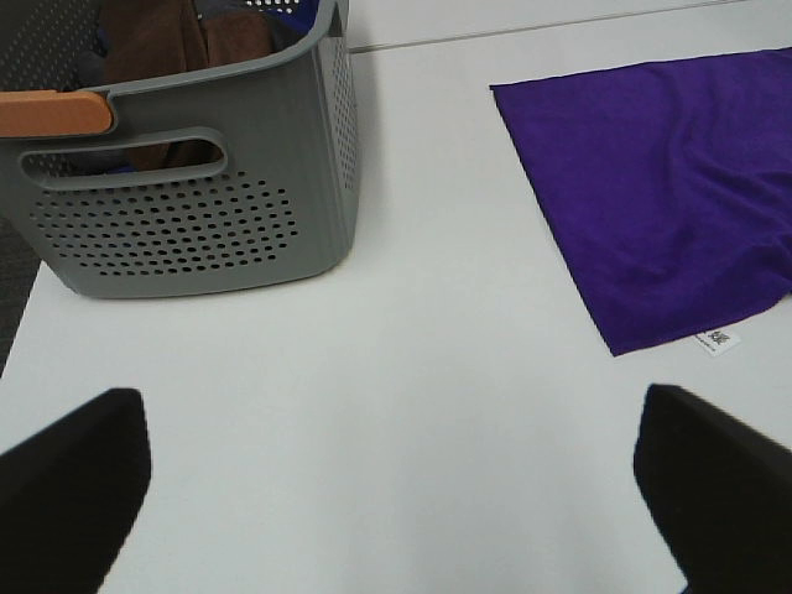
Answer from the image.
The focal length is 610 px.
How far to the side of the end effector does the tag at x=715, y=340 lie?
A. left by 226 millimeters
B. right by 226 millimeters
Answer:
B
